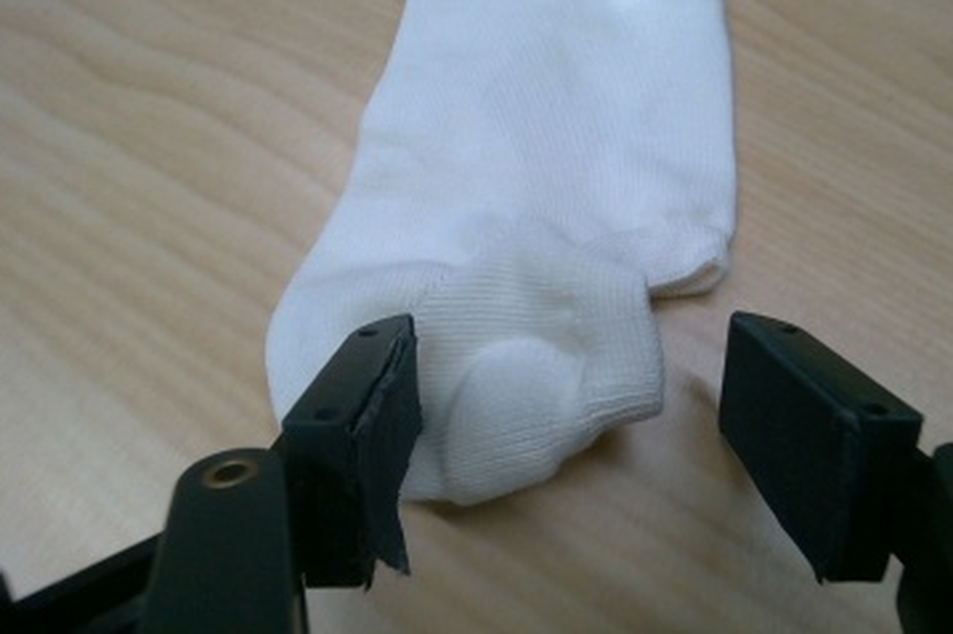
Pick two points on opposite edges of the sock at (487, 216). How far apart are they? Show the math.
Real size ≈ 7.6 cm
Opposite edges: (356, 161), (669, 293)
Apparent size = √((669 − 356)² + (293 − 161)²) = 340 px
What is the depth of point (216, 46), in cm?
15.8
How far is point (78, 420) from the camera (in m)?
0.112
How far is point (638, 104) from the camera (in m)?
0.128
